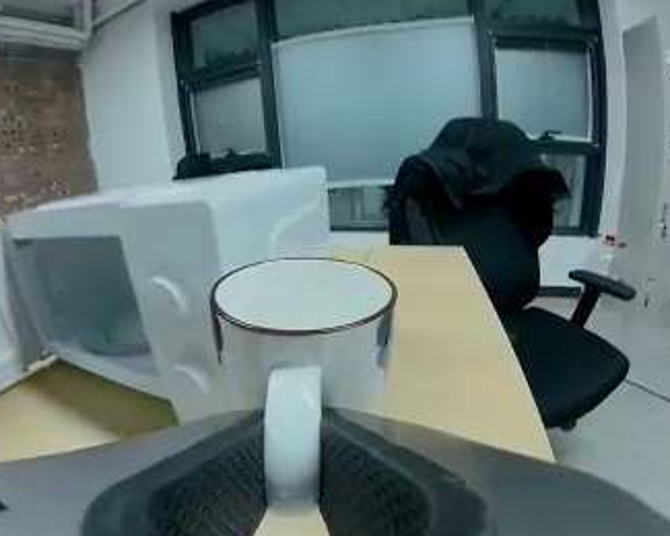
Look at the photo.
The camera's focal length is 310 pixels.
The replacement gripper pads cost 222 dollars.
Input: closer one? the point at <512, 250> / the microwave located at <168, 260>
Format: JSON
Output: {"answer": "microwave located at <168, 260>"}
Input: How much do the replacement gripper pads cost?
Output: 222 dollars
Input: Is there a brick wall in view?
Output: Yes, part of a brick wall is visible on the left.
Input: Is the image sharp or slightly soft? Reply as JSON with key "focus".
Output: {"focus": "slightly soft"}
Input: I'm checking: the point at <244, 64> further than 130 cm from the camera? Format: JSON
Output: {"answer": true}
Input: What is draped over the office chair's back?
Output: A dark piece of clothing
